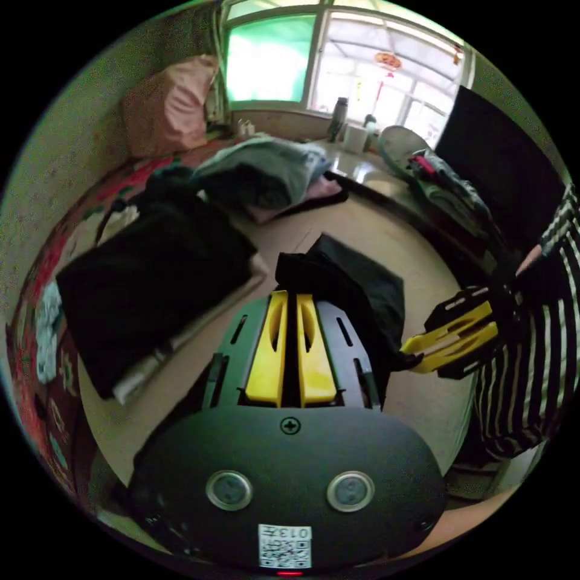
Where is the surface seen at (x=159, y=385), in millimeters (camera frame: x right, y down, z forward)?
(-217, 147, 201)

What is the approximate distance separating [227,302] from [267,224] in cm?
22.0

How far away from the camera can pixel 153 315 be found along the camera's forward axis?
0.621 feet

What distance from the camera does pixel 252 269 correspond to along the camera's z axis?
0.296 metres

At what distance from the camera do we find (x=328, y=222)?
42.1 cm

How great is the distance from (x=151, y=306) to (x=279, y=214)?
354 mm

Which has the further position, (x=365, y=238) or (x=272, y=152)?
(x=365, y=238)

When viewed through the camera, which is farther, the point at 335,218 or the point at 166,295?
the point at 335,218

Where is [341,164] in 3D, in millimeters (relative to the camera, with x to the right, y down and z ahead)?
(198, -530, 555)

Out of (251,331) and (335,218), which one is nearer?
(251,331)

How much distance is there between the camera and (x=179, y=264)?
0.716 feet

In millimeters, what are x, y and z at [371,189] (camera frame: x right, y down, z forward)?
(269, -360, 477)

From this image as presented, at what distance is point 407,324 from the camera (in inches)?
12.19

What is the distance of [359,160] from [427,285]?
0.679 m

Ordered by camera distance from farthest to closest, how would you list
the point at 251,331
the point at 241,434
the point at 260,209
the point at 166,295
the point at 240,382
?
the point at 260,209 → the point at 166,295 → the point at 251,331 → the point at 240,382 → the point at 241,434

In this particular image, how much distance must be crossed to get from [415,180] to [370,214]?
303mm

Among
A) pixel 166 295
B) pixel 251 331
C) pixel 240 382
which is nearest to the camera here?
pixel 240 382

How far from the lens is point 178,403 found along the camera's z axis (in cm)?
19.1

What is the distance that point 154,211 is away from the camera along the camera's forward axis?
0.239m

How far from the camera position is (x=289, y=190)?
0.300 m

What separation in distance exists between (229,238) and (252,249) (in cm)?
4.5

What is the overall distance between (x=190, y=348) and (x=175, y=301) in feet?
0.272

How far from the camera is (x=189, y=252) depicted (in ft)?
0.740
